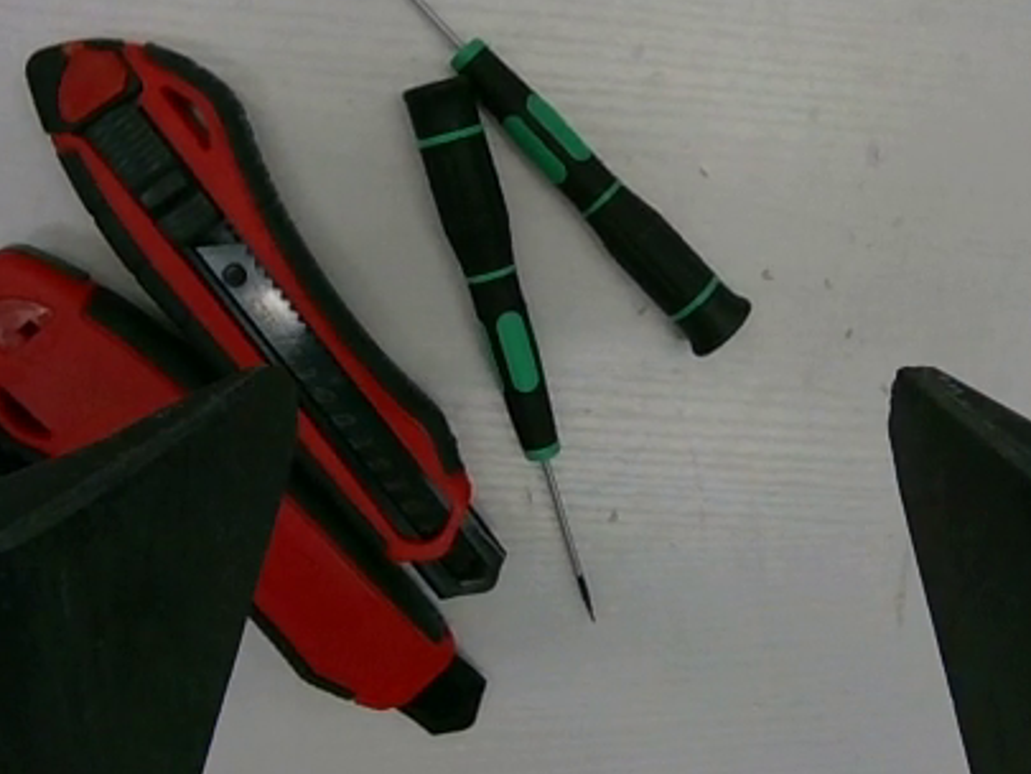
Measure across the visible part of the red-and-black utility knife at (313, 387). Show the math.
Actual size ≈ 15.1 cm
Edge pixels: (88, 40), (447, 593)
Size in the image = √((447 − 88)² + (593 − 40)²) = 659 px
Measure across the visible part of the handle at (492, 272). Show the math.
Actual size ≈ 9.6 cm
Edge pixels: (433, 85), (550, 456)
Size in the image = √((550 − 433)² + (456 − 85)²) = 389 px
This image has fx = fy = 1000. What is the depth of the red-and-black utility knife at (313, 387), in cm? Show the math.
Distance = focal length × actual size / size in the image = 1000 × 15.1 / 659 = 22.9 cm
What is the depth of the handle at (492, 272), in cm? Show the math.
Distance = focal length × actual size / size in the image = 1000 × 9.6 / 389 = 24.7 cm
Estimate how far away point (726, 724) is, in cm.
27.8
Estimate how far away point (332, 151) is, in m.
0.240
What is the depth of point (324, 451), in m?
0.231
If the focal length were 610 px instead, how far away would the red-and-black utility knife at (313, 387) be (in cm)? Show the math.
Distance = focal length × actual size / size in the image = 610 × 15.1 / 659 = 14.0 cm
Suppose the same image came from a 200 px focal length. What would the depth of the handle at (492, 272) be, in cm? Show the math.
Distance = focal length × actual size / size in the image = 200 × 9.6 / 389 = 4.9 cm
